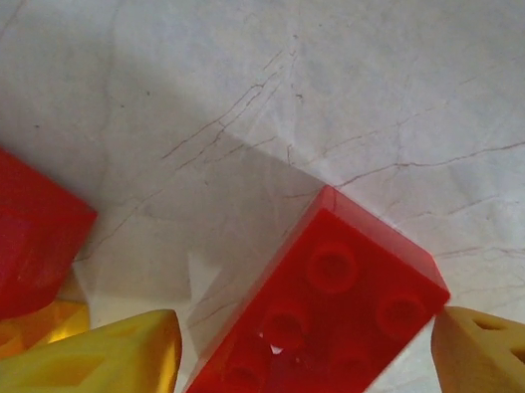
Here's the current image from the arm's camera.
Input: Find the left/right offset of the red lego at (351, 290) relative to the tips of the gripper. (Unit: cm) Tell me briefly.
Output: Roughly 0.9cm right for the red lego at (351, 290).
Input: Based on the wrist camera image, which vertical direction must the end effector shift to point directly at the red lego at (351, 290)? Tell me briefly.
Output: Looks like up.
